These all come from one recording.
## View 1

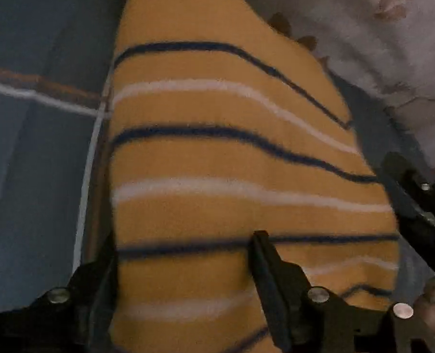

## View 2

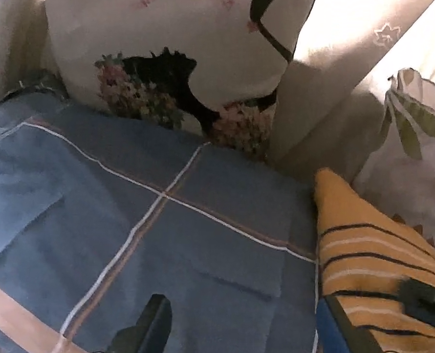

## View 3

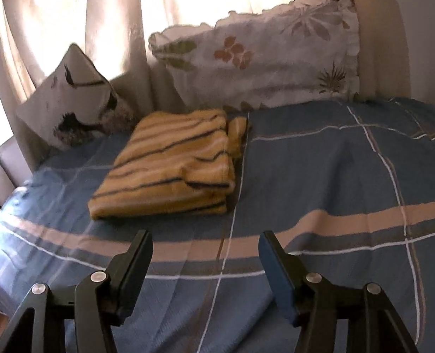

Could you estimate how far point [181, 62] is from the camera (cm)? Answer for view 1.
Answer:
Estimated at 12.3cm.
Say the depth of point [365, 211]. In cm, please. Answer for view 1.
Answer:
Roughly 18.4cm from the viewpoint.
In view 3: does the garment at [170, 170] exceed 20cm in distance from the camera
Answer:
Yes.
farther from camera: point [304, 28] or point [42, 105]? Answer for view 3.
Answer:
Point [42, 105] sits farther back.
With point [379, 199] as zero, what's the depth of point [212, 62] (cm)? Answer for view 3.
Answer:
It's 20.6cm deeper.
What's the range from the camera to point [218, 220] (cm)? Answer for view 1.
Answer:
It's roughly 11.1cm from the lens.
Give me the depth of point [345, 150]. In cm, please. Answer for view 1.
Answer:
Estimated at 19.7cm.
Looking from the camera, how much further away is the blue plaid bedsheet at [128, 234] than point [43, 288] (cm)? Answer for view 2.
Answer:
Estimated 7.3cm.
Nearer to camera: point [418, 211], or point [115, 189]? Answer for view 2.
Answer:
Point [115, 189] is closer to the camera.
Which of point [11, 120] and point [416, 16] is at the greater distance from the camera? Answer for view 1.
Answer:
The more distant is point [416, 16].
